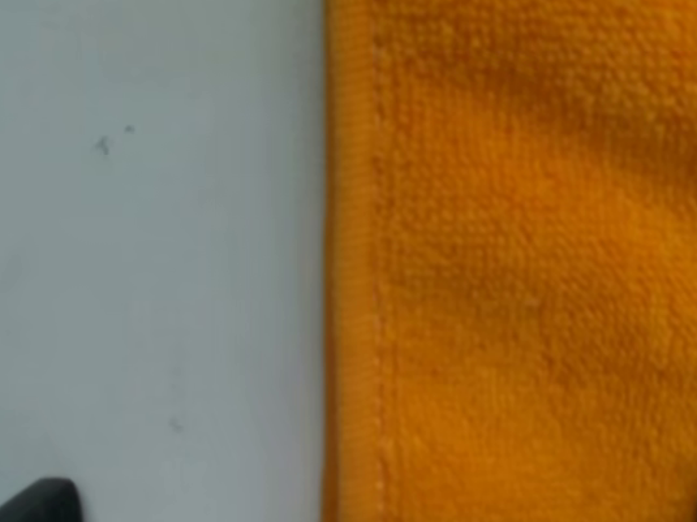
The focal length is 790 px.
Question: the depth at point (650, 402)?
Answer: It's roughly 10.9 centimetres from the lens.

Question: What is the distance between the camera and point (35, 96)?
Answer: It's 10.5 centimetres away.

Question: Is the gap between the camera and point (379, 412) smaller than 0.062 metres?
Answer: No

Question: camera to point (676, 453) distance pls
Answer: Its depth is about 11.0 centimetres.

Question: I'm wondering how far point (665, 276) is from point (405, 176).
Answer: Best guess: 3.7 centimetres.

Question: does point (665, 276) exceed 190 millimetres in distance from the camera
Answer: No

